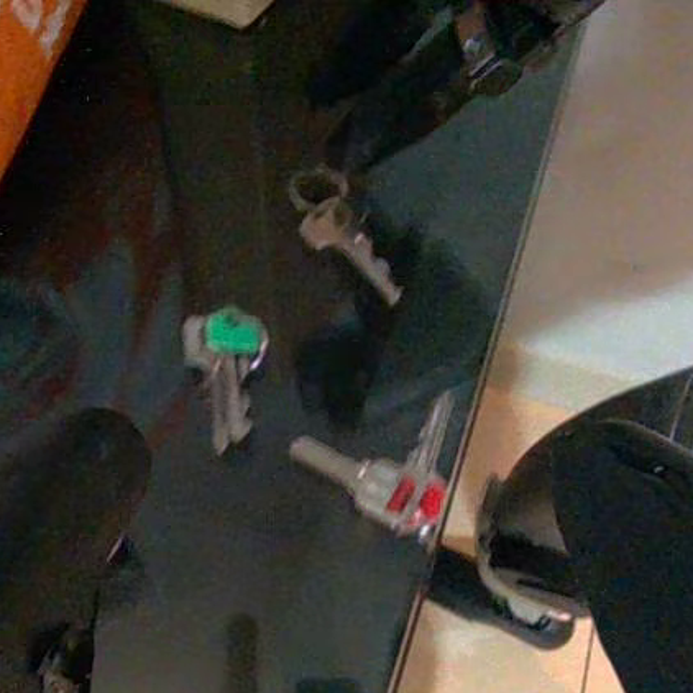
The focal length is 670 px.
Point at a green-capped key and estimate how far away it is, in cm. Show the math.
Position in the image: (230, 332)
Edges: (204, 330), (263, 330)
Span in the image = 263 − 204 = 59 px
Real span ≈ 2.2 cm
Depth = focal length × real span / span in the image = 670 × 2.2 / 59 = 25.0 cm
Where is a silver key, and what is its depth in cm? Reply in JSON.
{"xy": [329, 225], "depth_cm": 27.2}
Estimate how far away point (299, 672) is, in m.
0.210
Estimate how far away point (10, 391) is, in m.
0.249
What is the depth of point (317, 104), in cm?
30.2
